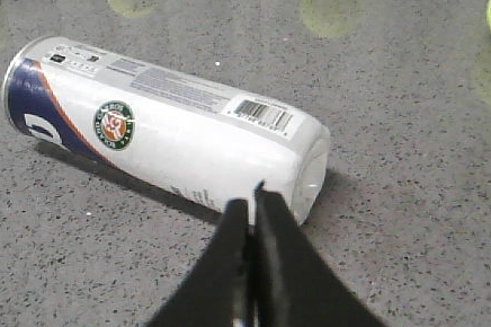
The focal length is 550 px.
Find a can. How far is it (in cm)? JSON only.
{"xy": [202, 140], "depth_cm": 30.9}
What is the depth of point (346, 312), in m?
0.072
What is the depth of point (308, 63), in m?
0.490
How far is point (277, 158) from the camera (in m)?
0.294
